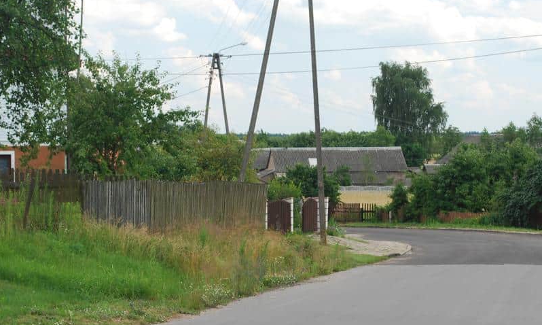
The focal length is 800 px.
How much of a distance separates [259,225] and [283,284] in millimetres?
7968

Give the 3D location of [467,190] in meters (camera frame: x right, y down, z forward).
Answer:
(13.93, 2.00, 56.86)

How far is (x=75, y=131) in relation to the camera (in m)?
24.3

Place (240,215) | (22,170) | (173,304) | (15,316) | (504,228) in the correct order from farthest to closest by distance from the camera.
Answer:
(504,228)
(240,215)
(22,170)
(173,304)
(15,316)

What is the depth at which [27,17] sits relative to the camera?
58.7ft

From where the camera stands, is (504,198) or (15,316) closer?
(15,316)

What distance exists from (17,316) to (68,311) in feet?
2.57

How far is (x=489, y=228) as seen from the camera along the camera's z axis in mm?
50534

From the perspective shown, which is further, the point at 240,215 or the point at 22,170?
the point at 240,215

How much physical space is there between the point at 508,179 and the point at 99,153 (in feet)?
136

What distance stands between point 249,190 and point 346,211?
39270 mm

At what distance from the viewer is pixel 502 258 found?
26099 millimetres

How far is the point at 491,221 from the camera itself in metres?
53.3

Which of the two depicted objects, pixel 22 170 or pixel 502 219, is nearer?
pixel 22 170

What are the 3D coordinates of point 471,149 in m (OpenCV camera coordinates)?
(14.67, -0.92, 58.89)

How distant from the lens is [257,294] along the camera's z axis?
15.5 m

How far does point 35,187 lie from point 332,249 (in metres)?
10.3

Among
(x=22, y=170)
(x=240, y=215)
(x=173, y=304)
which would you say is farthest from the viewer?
(x=240, y=215)

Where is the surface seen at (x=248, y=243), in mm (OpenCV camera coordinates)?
(-554, 1963, 19580)

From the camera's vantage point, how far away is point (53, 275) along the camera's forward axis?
1319 cm

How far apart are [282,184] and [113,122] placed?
16525mm

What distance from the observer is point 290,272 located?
18.9 m

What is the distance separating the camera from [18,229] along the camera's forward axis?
15245 mm
